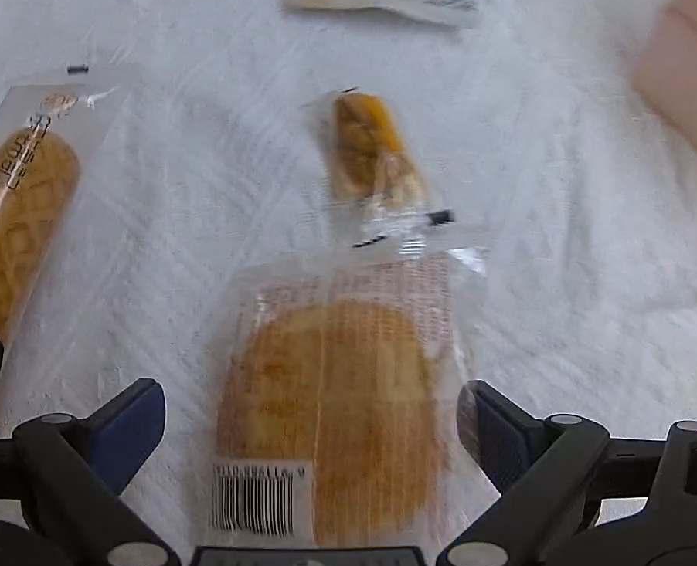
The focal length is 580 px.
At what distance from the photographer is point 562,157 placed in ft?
0.739

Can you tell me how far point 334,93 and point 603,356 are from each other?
154 mm

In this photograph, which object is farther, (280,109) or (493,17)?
(493,17)

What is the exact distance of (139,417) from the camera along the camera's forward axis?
0.367 feet

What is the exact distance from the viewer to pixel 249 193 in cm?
22.0

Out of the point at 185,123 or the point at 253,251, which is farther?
the point at 185,123

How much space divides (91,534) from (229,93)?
218mm

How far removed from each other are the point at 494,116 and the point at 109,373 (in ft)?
0.608

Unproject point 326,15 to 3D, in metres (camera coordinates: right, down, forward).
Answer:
(-0.010, -0.132, 0.264)

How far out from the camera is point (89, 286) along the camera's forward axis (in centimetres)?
20.5

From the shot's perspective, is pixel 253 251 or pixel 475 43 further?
pixel 475 43

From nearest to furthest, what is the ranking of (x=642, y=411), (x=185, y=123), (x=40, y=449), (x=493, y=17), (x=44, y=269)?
1. (x=40, y=449)
2. (x=642, y=411)
3. (x=44, y=269)
4. (x=185, y=123)
5. (x=493, y=17)

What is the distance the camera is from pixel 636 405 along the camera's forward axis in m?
0.182

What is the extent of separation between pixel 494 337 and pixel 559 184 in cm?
7.2

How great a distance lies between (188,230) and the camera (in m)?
0.213

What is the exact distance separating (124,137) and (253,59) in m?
0.070

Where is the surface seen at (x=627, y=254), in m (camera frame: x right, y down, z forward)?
(0.109, -0.010, 0.206)

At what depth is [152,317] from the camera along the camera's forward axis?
0.199 meters

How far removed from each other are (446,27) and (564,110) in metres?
0.072

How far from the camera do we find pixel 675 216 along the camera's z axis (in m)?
0.213

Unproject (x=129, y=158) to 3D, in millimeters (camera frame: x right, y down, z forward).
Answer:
(-93, -53, 229)

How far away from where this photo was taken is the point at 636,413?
180mm

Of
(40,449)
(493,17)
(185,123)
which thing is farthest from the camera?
(493,17)
